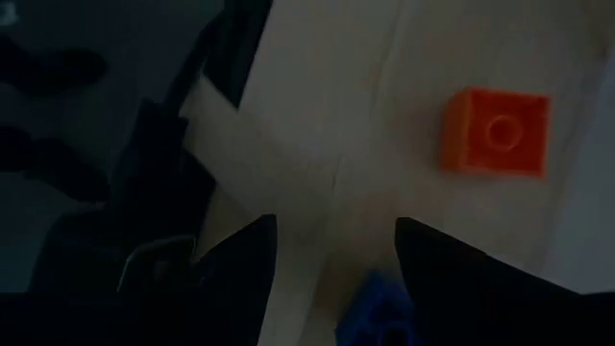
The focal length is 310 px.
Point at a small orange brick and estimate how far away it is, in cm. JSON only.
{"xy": [496, 132], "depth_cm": 11.9}
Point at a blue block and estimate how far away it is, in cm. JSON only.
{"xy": [379, 298], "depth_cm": 12.4}
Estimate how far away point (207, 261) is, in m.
0.070
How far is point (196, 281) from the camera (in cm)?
6.2
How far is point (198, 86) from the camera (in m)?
0.131
